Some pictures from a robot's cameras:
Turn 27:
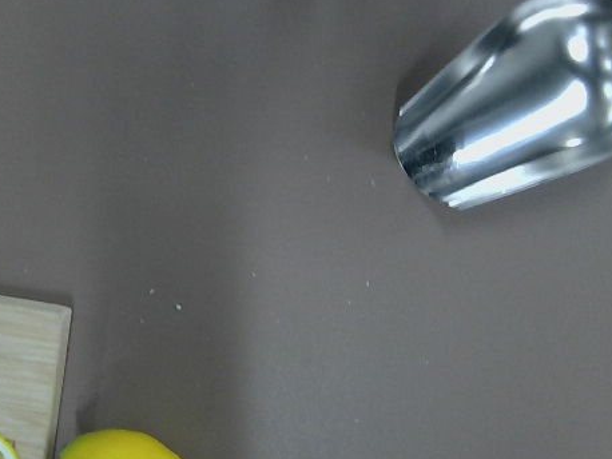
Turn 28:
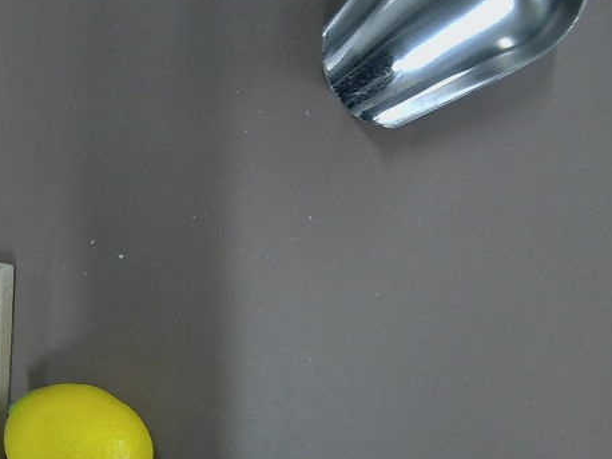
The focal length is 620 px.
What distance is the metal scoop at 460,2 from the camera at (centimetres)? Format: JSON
{"value_cm": 34.3}
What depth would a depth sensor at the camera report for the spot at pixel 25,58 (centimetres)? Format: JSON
{"value_cm": 37.0}
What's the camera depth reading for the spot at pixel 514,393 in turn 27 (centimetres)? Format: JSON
{"value_cm": 38.0}
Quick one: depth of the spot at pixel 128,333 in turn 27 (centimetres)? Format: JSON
{"value_cm": 38.0}
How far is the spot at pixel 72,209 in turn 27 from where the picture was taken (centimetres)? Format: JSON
{"value_cm": 37.2}
